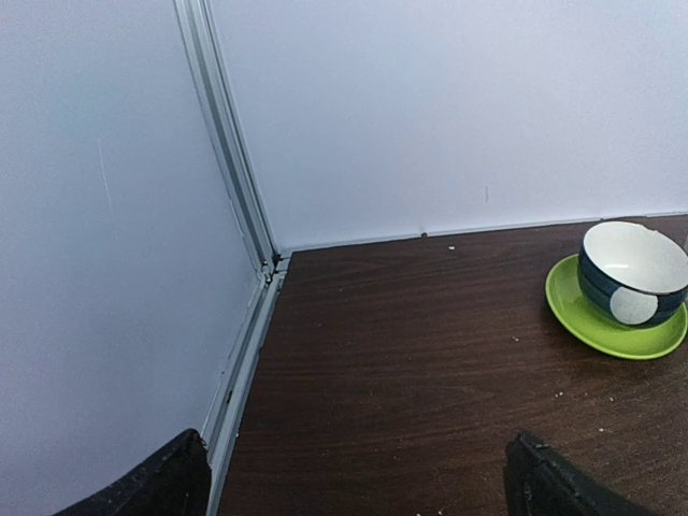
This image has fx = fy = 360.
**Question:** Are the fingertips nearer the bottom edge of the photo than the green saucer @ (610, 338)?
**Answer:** Yes.

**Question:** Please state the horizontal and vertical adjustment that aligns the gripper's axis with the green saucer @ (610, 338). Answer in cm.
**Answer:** Move the gripper 22.0 cm right and 7.3 cm down.

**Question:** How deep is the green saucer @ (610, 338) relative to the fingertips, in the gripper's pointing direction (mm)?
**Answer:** Roughly 148 mm ahead of the tips.

